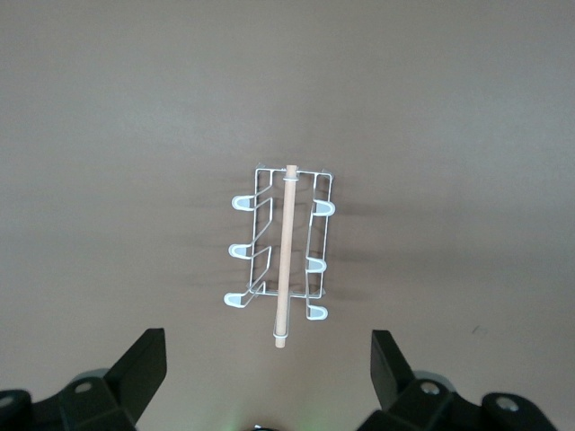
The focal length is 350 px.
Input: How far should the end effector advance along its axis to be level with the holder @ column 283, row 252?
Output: 292 mm.
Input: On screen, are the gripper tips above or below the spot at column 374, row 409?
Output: Above.
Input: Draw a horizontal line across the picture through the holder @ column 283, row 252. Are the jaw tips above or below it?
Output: Below.
